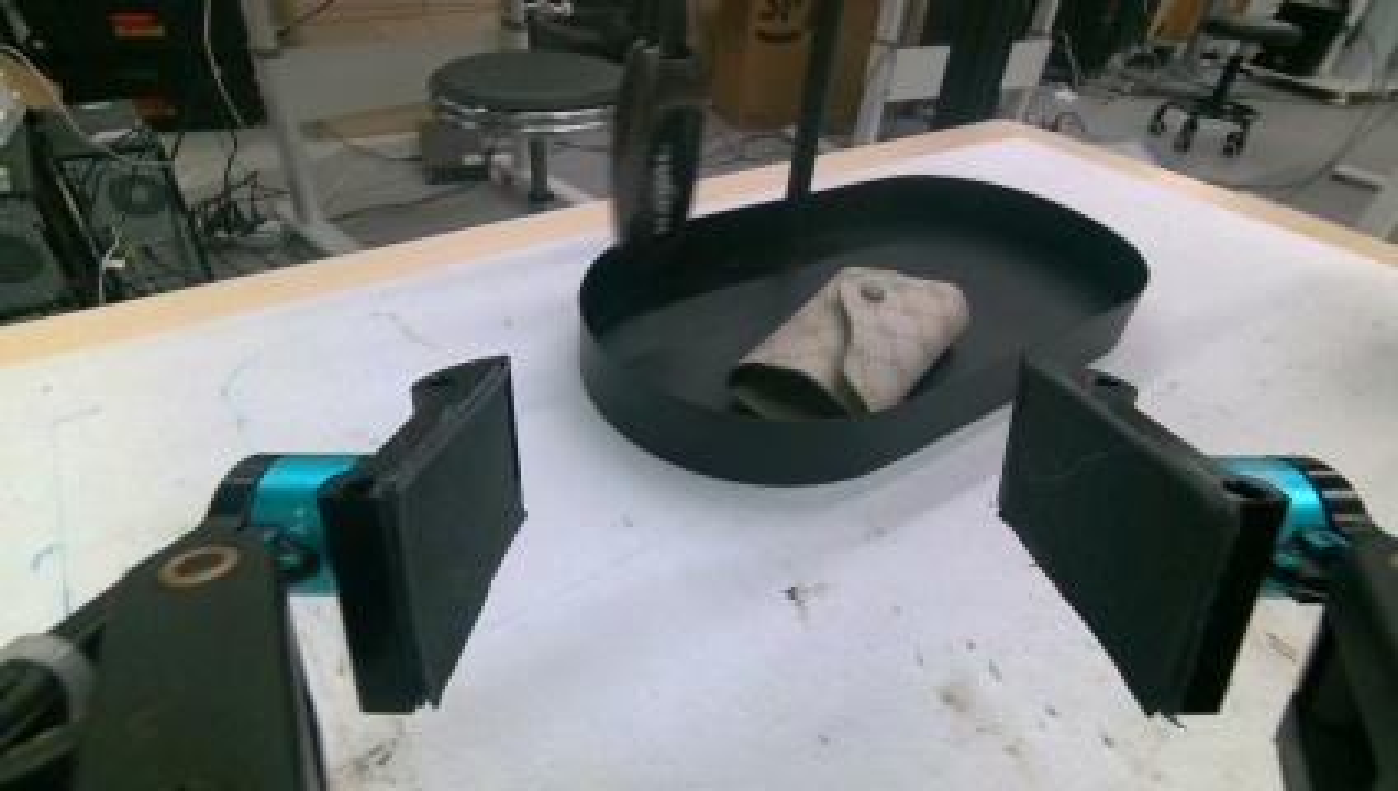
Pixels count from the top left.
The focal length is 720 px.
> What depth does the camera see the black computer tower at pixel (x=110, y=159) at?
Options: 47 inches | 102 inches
47 inches
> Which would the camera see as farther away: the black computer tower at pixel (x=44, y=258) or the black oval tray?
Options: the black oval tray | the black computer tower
the black computer tower
